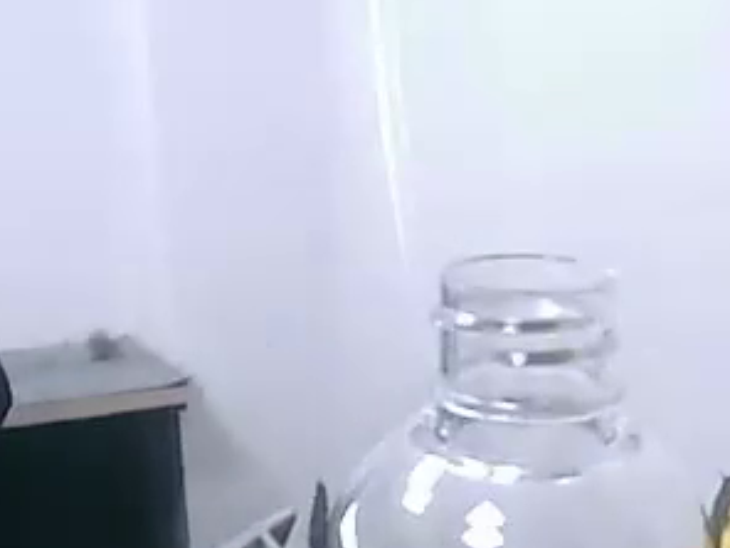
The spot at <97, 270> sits 180cm from the camera.
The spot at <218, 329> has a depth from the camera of 176cm.
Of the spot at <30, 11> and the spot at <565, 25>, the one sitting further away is the spot at <30, 11>.
